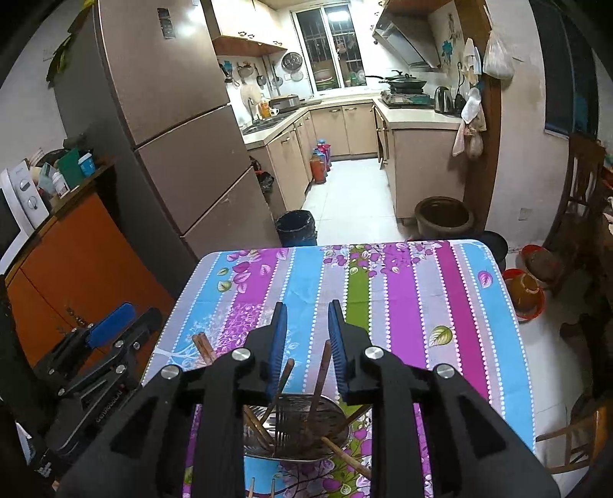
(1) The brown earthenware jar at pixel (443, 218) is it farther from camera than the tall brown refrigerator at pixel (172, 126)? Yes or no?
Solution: yes
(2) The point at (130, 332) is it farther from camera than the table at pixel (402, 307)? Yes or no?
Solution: no
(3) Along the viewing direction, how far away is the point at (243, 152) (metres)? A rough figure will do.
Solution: About 1.03 metres from the camera.
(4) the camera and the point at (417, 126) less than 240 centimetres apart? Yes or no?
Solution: yes
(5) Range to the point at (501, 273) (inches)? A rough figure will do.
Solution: Somewhere near 41 inches.
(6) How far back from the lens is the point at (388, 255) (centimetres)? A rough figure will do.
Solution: About 51 centimetres from the camera.
